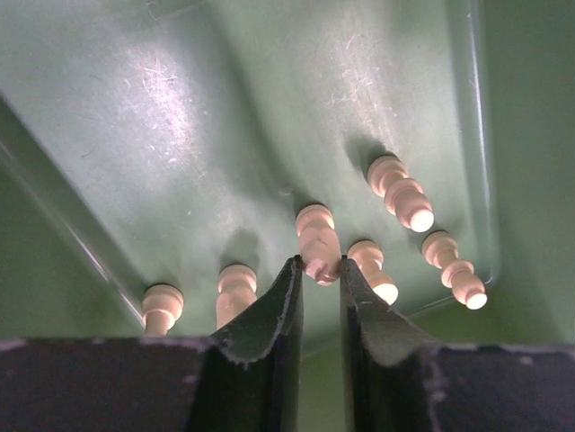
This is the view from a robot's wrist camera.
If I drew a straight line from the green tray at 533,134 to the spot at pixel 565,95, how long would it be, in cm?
~2.4 centimeters
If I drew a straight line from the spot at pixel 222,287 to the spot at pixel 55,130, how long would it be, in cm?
~8.7 centimeters
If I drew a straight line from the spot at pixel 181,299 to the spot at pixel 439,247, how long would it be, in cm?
~12.2 centimeters
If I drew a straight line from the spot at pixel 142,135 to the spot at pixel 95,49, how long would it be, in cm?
~3.1 centimeters
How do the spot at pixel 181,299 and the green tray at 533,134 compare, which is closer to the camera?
the green tray at 533,134
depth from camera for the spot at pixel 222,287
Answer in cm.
~17.5 centimeters
